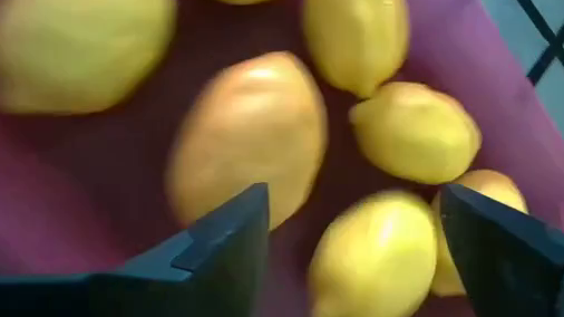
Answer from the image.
Question: From where the fingers are now, what move reaches the lemon? Give all three directions. Give it in mm.
Answer: right: 8 millimetres, down: 44 millimetres and forward: 26 millimetres

